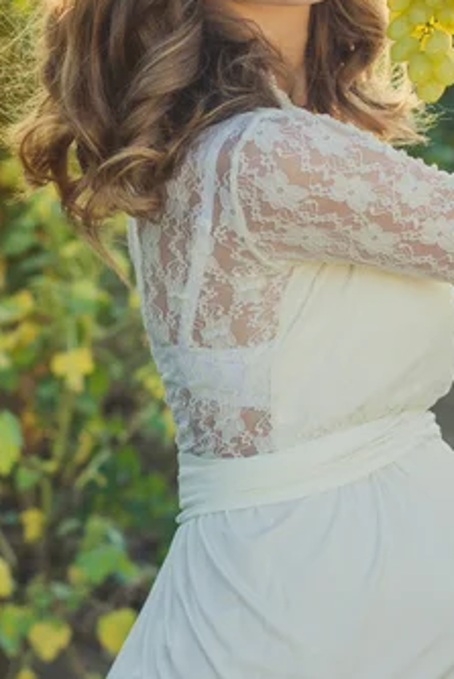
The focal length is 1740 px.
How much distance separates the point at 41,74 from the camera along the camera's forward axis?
6.85 feet

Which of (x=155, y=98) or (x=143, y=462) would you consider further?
(x=143, y=462)

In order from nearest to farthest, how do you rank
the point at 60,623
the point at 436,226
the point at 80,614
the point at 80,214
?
the point at 436,226 < the point at 80,214 < the point at 60,623 < the point at 80,614

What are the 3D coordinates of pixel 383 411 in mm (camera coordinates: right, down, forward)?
(166, 76, 1842)

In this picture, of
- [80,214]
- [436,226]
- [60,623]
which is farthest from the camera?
[60,623]

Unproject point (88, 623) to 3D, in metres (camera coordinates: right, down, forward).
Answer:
(-0.33, 0.67, 4.13)

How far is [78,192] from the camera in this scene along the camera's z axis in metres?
2.03

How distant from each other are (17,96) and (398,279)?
288 centimetres

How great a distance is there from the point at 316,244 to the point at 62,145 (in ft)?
1.62

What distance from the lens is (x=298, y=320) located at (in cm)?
178

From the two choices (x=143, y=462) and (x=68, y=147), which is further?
(x=143, y=462)

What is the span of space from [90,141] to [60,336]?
1762mm

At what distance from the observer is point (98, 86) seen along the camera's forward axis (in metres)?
1.93

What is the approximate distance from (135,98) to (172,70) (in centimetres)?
5

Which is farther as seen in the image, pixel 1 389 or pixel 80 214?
pixel 1 389

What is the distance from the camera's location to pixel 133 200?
1.81m

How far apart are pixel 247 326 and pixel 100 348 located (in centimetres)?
243

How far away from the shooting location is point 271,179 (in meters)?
1.69

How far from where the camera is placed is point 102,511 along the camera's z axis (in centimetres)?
399

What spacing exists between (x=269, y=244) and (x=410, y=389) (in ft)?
0.80

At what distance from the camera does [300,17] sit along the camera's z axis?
2025 millimetres

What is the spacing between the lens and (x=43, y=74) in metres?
2.08

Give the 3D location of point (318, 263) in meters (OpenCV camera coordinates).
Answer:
(0.09, -0.08, 1.78)
